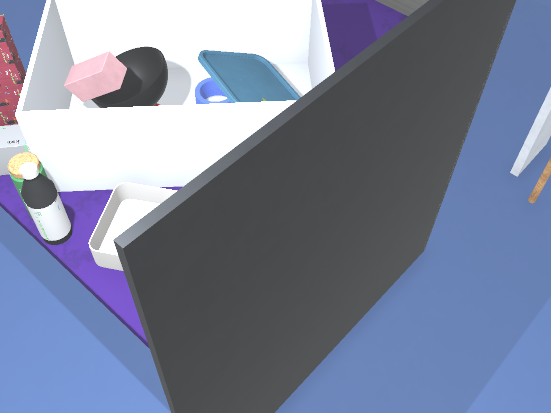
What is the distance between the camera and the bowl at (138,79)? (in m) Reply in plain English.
Approximately 1.41m.
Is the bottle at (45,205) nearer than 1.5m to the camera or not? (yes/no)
yes
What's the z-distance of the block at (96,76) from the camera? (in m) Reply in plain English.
About 1.25m from the camera.
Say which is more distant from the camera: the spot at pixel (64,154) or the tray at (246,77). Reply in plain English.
The tray at (246,77) is more distant.
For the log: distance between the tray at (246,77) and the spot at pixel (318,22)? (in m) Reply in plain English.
~0.20m
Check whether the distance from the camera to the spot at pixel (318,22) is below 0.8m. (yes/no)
no
